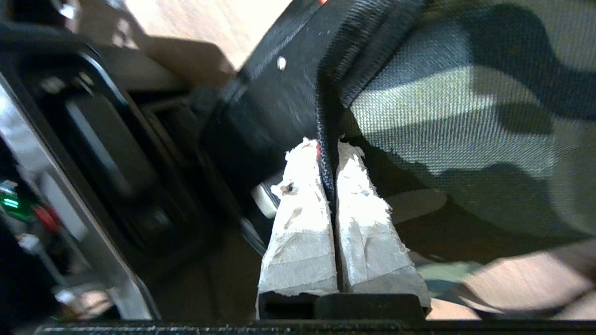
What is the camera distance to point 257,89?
212 mm

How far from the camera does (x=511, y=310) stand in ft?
1.077

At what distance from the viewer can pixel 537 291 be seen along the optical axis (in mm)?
305

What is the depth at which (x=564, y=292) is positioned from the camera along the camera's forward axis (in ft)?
0.954

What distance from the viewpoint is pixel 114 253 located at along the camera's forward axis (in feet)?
0.760

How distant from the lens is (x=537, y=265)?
0.300 metres

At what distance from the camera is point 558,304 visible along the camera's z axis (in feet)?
0.974

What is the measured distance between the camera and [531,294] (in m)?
0.309

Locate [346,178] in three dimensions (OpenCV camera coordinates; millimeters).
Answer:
(16, 3, 103)

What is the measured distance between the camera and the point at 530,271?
0.304 metres
